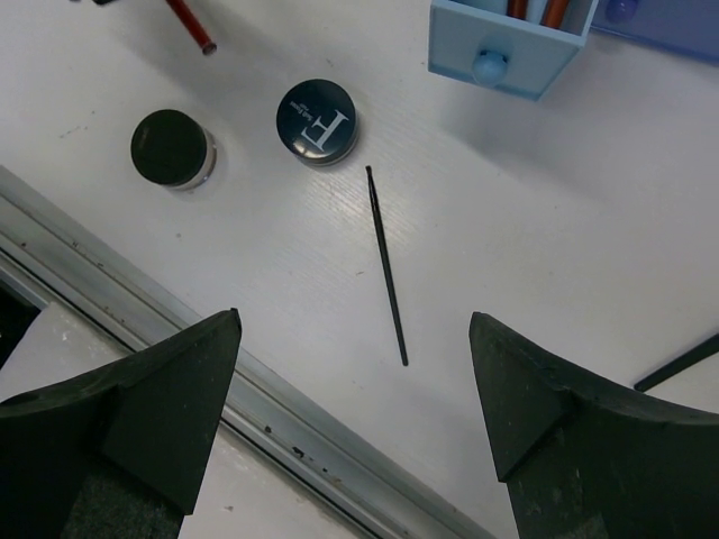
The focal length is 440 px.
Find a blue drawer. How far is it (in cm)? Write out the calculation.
Position in the image: (483, 47)
Edge pixels: (429, 49), (580, 49)
Span in the image = 580 − 429 = 151 px
True span ≈ 8.1 cm
Distance = focal length × true span ÷ span in the image = 440 × 8.1 ÷ 151 = 23.6 cm
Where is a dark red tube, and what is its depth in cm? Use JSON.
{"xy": [196, 30], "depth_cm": 34.6}
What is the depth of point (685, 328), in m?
0.33
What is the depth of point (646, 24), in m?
0.33
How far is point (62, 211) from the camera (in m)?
0.39
